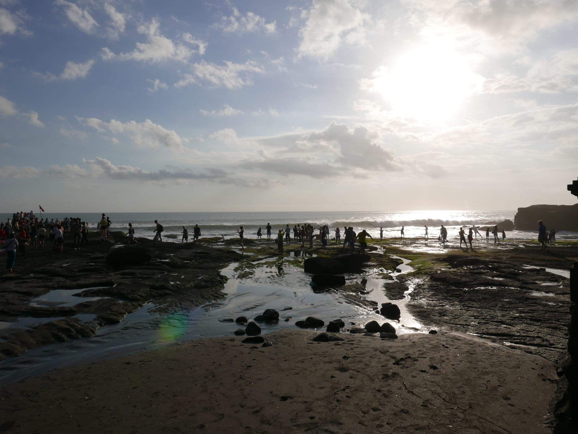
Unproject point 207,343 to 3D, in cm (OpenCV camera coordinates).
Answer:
(-228, 353, 920)

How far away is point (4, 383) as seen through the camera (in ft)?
22.7

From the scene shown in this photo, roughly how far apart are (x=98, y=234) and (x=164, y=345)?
3907cm

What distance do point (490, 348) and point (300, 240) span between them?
31193mm

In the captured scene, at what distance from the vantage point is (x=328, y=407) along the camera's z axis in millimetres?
5637

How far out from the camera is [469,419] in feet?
17.1

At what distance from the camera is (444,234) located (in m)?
41.8

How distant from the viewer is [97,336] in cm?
995

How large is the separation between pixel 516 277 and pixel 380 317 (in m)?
8.82

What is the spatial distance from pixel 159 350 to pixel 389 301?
9.72 meters

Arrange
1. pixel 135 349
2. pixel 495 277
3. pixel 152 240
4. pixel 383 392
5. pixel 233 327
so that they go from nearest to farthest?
1. pixel 383 392
2. pixel 135 349
3. pixel 233 327
4. pixel 495 277
5. pixel 152 240

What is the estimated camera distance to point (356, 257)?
22406 millimetres

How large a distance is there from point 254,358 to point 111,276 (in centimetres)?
1279

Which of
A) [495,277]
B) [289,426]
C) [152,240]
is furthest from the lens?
[152,240]

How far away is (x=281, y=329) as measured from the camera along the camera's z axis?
1059 cm

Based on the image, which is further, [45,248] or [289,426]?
[45,248]

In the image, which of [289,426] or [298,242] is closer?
[289,426]

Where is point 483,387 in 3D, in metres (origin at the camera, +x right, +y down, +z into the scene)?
(3.69, 3.24, 6.25)

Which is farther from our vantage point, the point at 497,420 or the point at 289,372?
the point at 289,372

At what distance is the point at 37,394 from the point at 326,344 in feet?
21.0

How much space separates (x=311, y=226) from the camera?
125 ft

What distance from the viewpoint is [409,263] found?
79.4 ft

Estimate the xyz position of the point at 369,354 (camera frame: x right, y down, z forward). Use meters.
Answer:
(1.95, 3.36, 8.03)
